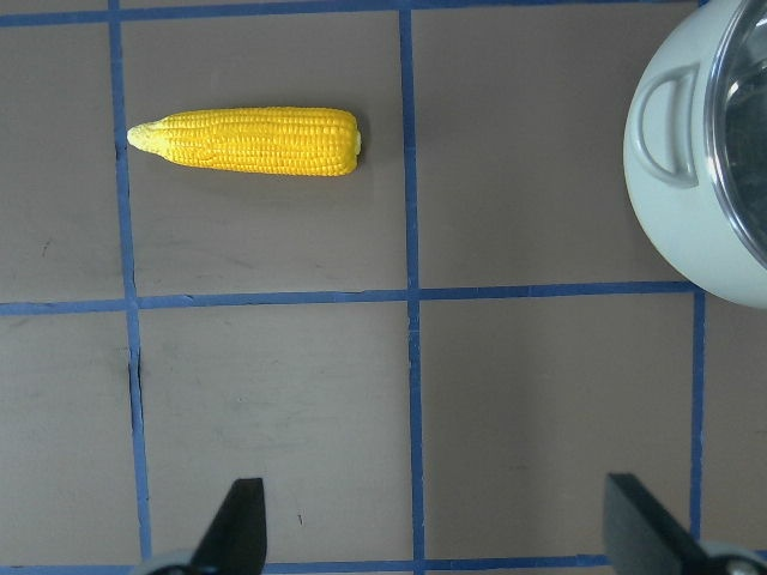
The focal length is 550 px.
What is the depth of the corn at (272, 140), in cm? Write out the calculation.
Real size ≈ 18.4 cm
Edge pixels: (128, 137), (360, 142)
Size in pixels = √((360 - 128)² + (142 - 137)²) = 232 px
Distance from the camera = focal length × real size / size in pixels = 550 × 18.4 / 232 = 43.6 cm
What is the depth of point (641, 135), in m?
0.333
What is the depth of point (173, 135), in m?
0.424
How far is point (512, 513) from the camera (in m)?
0.480
